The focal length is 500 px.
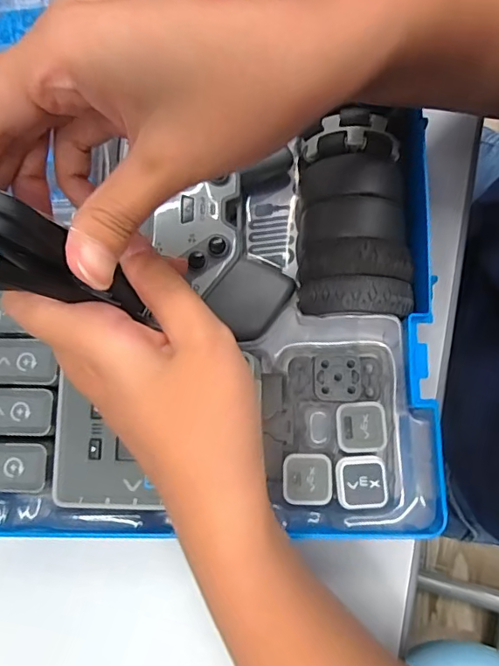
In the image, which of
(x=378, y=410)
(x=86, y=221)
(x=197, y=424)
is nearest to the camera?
(x=86, y=221)

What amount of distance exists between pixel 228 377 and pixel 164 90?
101 millimetres

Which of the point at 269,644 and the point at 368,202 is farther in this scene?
the point at 368,202

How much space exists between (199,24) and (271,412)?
188mm

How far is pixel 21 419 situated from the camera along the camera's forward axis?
10.22 inches

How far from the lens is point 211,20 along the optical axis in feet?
0.458

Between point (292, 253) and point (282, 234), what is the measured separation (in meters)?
0.015

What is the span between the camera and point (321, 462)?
0.253 metres

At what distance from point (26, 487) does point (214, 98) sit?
20.6 centimetres

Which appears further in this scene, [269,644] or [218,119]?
[269,644]

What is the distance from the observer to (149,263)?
20.8 cm

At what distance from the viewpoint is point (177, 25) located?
5.43 inches

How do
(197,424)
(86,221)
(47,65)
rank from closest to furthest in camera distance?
(47,65)
(86,221)
(197,424)

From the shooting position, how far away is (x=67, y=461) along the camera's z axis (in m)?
0.254

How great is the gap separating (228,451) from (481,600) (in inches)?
32.86

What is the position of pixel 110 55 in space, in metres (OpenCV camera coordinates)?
(-0.037, -0.075, 0.136)

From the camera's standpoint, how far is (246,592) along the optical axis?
194mm

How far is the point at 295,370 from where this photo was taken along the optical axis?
0.276 metres

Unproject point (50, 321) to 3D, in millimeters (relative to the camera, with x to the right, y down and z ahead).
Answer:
(-74, -4, 189)

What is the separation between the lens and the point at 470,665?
527 mm

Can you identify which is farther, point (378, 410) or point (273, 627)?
point (378, 410)

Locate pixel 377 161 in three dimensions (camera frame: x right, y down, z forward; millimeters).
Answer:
(71, -94, 271)
